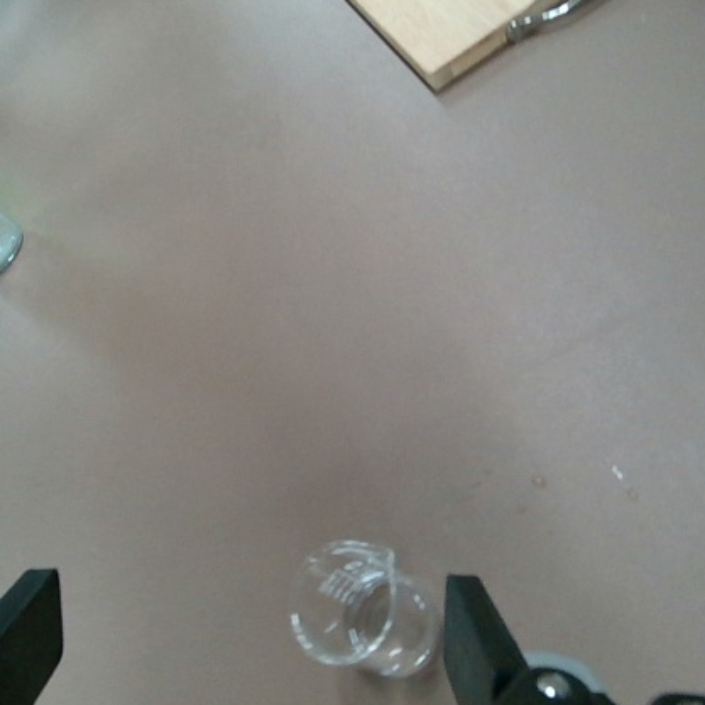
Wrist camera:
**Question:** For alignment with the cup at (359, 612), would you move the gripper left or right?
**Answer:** Easy: right.

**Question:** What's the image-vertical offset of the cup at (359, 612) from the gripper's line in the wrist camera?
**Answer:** Just 8.3 cm down.

